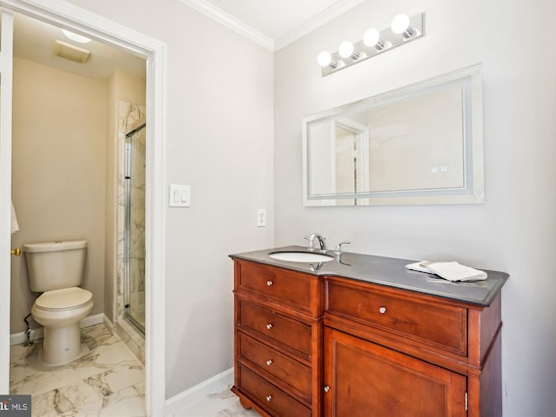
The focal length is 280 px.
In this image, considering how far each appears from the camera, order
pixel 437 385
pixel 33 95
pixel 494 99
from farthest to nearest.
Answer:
1. pixel 33 95
2. pixel 494 99
3. pixel 437 385

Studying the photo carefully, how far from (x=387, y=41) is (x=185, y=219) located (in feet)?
4.75

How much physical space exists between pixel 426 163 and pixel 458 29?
600 millimetres

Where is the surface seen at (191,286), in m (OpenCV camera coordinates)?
(-0.51, 0.46, 1.64)

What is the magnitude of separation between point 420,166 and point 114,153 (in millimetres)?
2484

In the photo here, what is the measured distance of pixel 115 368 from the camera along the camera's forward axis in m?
1.95

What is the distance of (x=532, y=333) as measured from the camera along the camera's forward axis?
3.55 ft

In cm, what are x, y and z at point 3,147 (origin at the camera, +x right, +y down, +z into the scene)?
(-114, -25, 116)

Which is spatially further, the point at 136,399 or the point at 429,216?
the point at 136,399

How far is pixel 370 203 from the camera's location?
152 centimetres

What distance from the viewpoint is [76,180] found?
2554mm

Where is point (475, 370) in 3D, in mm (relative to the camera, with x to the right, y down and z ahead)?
(559, 459, 793)

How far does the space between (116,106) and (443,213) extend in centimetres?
267

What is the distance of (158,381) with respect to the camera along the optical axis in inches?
58.4

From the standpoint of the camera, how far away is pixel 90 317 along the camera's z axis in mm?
2609

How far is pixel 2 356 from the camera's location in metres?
1.16

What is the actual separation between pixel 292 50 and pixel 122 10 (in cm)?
105

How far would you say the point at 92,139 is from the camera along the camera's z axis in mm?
2633

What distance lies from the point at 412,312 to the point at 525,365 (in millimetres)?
622

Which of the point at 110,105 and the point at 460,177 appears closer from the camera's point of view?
the point at 460,177

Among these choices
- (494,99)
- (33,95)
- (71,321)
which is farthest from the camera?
(33,95)

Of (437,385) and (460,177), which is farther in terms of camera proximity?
(460,177)

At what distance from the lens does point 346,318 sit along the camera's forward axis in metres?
1.09
